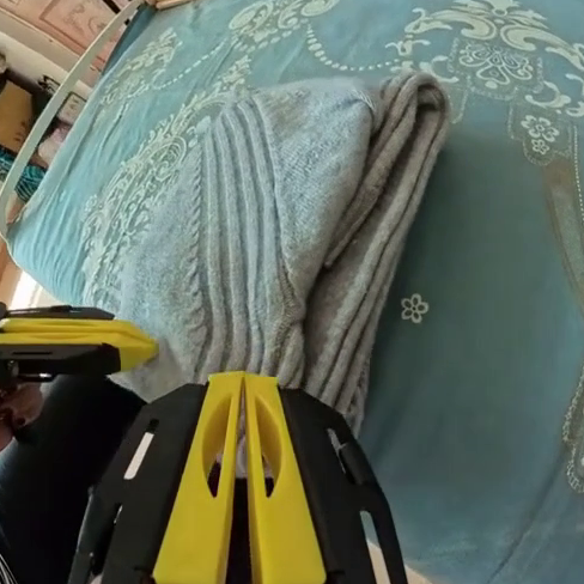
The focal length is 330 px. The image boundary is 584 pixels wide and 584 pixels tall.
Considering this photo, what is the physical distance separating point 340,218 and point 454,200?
10.8 cm

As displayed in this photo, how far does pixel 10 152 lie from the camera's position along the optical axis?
1477mm

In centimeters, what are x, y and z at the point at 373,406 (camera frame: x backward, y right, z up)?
(-21.8, 5.8, -7.5)

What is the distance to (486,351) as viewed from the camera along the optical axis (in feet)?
0.67

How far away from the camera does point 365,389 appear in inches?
8.69

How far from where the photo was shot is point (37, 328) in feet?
0.60

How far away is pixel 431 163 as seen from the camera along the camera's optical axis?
21.6cm

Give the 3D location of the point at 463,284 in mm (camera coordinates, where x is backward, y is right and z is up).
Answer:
(-227, 122, 11)

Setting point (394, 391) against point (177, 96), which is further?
point (177, 96)

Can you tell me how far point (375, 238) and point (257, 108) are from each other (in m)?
0.16

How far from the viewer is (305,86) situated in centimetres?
26.6

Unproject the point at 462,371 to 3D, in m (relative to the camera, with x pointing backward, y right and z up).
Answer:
(-0.205, 0.115, -0.046)

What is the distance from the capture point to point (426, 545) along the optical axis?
166mm

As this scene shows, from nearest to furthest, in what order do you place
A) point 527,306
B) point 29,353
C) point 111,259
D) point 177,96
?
point 29,353
point 527,306
point 111,259
point 177,96

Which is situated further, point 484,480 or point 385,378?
point 385,378

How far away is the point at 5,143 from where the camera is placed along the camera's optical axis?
1423 mm

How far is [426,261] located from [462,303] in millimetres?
41

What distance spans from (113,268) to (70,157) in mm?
460

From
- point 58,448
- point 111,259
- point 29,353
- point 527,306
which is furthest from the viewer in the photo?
point 111,259

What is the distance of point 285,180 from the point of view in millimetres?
229

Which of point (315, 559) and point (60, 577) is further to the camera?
point (60, 577)

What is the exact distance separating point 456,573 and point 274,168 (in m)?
0.30
